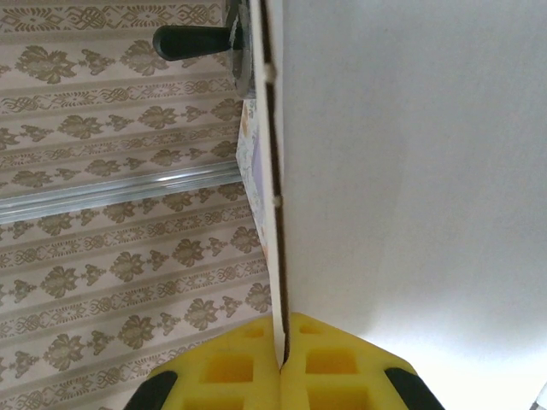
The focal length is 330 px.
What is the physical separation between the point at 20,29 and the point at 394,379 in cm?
54.8

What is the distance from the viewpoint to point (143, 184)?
792 mm

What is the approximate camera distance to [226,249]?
791mm

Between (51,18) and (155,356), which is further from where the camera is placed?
(155,356)

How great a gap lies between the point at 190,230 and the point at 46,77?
1.377ft

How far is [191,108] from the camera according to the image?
63.0 cm

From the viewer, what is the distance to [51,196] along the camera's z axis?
0.734 meters

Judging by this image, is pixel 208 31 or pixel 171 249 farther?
pixel 171 249

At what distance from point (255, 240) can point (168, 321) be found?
0.264 m

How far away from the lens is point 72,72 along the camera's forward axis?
0.486 metres

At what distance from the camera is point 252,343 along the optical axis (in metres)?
0.074

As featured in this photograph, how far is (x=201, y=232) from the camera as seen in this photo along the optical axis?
797 mm

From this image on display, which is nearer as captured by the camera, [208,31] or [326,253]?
[326,253]

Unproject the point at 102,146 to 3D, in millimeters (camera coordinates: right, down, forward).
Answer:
(-344, -115, 656)

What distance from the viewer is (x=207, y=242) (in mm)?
791

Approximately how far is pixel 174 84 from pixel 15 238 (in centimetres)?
50.3

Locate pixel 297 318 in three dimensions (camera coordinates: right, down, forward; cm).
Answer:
(0.6, 2.9, 8.6)
